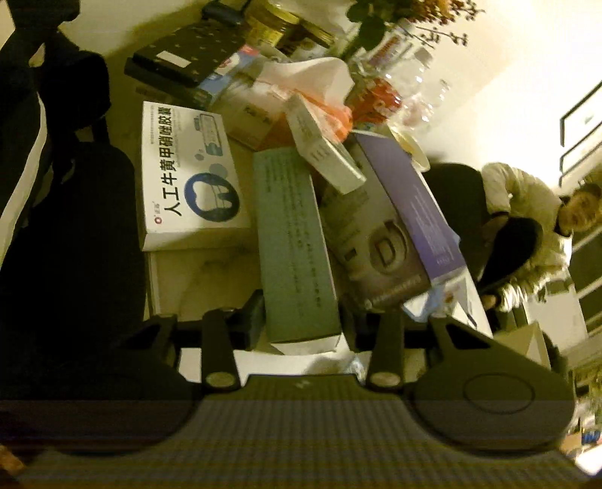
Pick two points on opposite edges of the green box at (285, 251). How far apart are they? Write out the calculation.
True span ≈ 3.7 cm
Opposite edges: (259, 254), (326, 247)
Span in the image = √((326 - 259)² + (254 - 247)²) = 67 px
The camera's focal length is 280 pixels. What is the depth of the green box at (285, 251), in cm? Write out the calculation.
Depth = focal length · true span / span in the image = 280 · 3.7 / 67 = 15.5 cm
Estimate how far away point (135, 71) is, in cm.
20.4
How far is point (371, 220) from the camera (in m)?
0.22
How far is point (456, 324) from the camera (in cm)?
8.1
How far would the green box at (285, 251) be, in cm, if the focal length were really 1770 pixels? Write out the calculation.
Depth = focal length · true span / span in the image = 1770 · 3.7 / 67 = 97.7 cm
